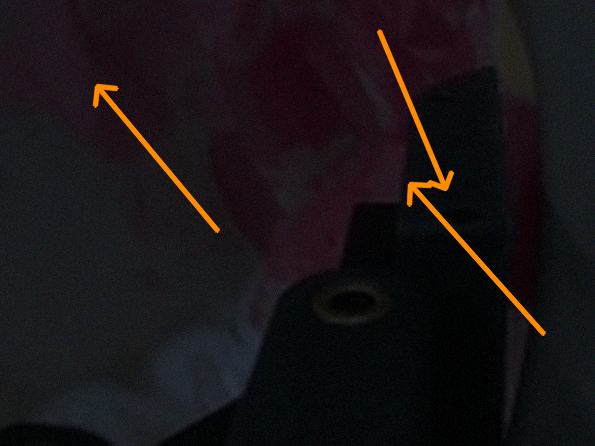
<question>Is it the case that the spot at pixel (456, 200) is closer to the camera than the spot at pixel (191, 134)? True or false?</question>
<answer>True.</answer>
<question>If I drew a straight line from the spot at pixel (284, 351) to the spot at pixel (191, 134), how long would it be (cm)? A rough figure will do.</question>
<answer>Approximately 16 centimeters.</answer>
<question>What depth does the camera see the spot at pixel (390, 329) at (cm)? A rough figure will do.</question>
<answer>Approximately 7 centimeters.</answer>
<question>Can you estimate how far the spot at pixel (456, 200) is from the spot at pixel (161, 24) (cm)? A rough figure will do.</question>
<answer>Approximately 13 centimeters.</answer>
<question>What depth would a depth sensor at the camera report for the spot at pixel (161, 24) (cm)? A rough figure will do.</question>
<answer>Approximately 20 centimeters.</answer>
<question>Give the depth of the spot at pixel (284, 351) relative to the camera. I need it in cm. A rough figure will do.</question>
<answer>Approximately 7 centimeters.</answer>
